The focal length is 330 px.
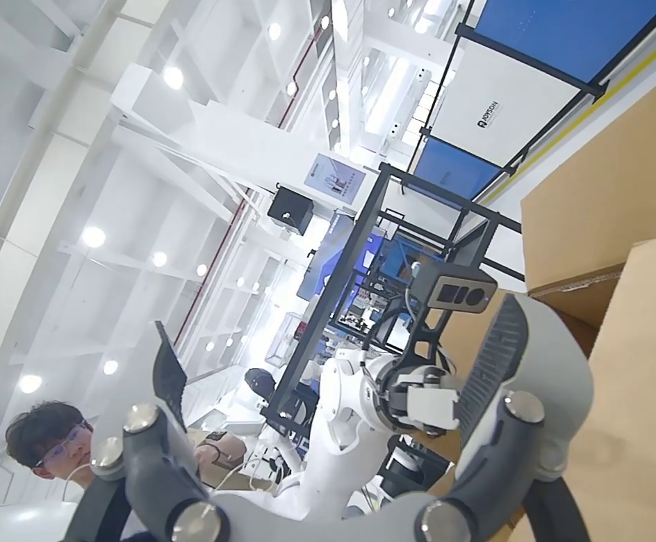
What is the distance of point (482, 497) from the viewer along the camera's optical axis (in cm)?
5.9

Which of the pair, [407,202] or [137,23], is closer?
[137,23]

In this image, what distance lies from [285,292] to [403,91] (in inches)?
151.59

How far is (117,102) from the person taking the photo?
3093mm

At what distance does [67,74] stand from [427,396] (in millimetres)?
4069

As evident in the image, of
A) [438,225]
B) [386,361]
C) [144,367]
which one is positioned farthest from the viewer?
[438,225]

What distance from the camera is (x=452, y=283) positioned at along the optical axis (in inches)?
11.12

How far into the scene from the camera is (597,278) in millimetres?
288

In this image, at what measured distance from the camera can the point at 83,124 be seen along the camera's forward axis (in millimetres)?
3076

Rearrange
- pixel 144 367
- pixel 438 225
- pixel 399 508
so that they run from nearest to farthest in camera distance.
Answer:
pixel 399 508, pixel 144 367, pixel 438 225

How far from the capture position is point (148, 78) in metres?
3.080

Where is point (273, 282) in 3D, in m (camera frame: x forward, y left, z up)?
(5.957, 0.992, -0.296)

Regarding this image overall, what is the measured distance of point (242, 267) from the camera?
5.871m

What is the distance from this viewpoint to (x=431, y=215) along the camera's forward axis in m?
4.234

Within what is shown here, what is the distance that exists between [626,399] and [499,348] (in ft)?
0.667

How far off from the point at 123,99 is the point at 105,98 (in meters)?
0.154

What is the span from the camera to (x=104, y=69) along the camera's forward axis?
307.6 centimetres

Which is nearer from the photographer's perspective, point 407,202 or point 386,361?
point 386,361

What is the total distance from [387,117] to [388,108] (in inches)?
5.33

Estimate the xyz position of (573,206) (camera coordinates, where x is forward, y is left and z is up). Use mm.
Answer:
(316, -241, 61)

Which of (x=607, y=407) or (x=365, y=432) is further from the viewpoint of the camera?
(x=365, y=432)

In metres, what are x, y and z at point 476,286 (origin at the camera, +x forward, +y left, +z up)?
(0.286, -0.128, -0.017)

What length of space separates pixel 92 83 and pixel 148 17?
2.563 feet
